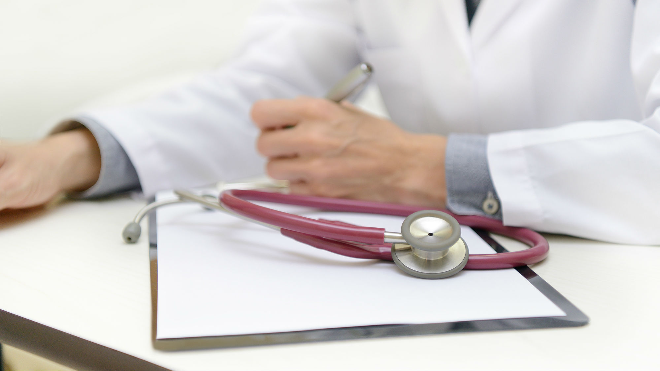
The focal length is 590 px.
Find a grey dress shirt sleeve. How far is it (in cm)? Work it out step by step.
Position in the image: (109, 162)
Edges: (83, 117), (121, 191)
Size in the image = sqrt((121 - 83)^2 + (191 - 117)^2) = 83 px
True size: about 7.5 cm
Distance = focal length * true size / size in the image = 590 * 7.5 / 83 = 53.3 cm
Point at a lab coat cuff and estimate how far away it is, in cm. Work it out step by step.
Position in the image: (513, 179)
Edges: (500, 133), (528, 227)
Size in the image = sqrt((528 - 500)^2 + (227 - 133)^2) = 98 px
True size: about 7.2 cm
Distance = focal length * true size / size in the image = 590 * 7.2 / 98 = 43.3 cm
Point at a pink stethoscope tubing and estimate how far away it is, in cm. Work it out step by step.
Position in the image: (371, 234)
Edges: (221, 202), (545, 253)
Size in the image = sqrt((545 - 221)^2 + (253 - 202)^2) = 328 px
True size: about 20.4 cm
Distance = focal length * true size / size in the image = 590 * 20.4 / 328 = 36.7 cm
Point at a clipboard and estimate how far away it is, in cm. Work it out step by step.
Position in the image: (366, 332)
Edges: (151, 322), (584, 315)
Size in the image = sqrt((584 - 151)^2 + (322 - 315)^2) = 433 px
True size: about 21.2 cm
Distance = focal length * true size / size in the image = 590 * 21.2 / 433 = 28.9 cm
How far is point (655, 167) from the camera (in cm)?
39.7
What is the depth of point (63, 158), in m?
0.498
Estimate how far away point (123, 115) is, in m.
0.554
